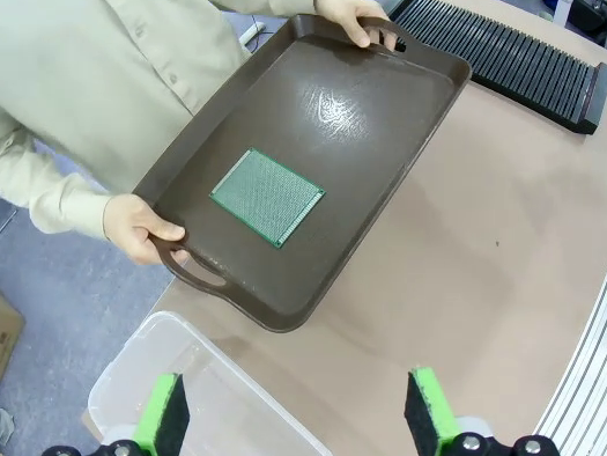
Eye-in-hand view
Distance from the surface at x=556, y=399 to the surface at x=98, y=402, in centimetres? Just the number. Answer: 73.8
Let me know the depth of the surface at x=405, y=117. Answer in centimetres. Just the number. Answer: 52.3
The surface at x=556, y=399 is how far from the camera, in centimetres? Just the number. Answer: 58.5
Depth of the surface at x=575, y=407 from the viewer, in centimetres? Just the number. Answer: 57.0
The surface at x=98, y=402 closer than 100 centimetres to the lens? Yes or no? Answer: yes
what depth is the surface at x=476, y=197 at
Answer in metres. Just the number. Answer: 0.618
